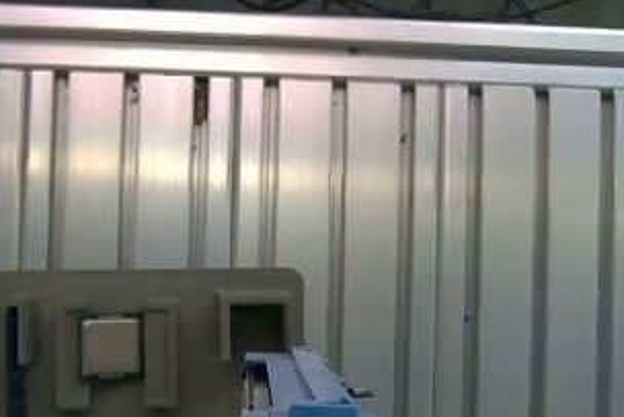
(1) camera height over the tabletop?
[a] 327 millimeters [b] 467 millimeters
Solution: b
